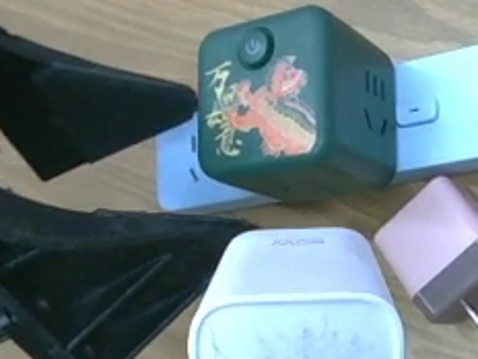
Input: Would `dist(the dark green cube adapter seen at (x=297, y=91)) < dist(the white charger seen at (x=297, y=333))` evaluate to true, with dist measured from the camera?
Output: No.
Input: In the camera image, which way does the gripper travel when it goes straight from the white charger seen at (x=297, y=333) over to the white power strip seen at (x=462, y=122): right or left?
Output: Right.
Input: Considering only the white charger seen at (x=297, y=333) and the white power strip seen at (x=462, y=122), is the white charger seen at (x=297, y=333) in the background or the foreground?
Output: The foreground.
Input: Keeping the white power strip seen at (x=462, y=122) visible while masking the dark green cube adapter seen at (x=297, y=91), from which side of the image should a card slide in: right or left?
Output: Left.
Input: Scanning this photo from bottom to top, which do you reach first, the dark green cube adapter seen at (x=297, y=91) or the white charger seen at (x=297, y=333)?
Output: The white charger.
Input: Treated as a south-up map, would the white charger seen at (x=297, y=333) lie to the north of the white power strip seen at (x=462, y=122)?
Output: Yes.
